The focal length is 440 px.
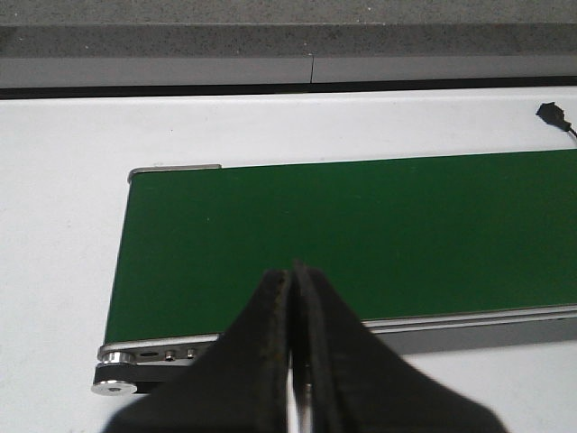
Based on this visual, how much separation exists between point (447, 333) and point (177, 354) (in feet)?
0.71

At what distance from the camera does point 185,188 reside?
37.4 centimetres

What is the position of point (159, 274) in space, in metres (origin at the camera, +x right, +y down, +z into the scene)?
(-0.095, 0.057, 0.324)

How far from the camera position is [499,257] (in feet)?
1.12

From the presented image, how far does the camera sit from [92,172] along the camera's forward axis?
0.47 metres

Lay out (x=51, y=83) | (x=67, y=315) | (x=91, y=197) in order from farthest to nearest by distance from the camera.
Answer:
(x=51, y=83) > (x=91, y=197) > (x=67, y=315)

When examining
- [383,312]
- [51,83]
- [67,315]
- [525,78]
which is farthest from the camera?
[525,78]

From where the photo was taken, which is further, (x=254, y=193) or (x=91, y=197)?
(x=91, y=197)

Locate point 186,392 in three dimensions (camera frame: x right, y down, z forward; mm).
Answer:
(-15, 28, 63)

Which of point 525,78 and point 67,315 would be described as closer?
point 67,315

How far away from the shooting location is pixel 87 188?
0.46m

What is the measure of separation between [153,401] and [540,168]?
423 millimetres

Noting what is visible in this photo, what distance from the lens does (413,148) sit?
1.669ft

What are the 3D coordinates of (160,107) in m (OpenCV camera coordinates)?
(-0.157, -0.107, 0.538)

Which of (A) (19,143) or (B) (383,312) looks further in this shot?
(A) (19,143)

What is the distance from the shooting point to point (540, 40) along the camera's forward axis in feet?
1.71

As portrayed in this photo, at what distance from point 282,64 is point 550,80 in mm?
357

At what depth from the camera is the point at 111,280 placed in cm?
39.4

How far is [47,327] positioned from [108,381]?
0.414ft

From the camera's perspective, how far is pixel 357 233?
35.2 centimetres

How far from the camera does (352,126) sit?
1.736 feet

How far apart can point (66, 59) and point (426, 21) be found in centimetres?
41.0

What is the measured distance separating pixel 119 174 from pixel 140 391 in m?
0.25
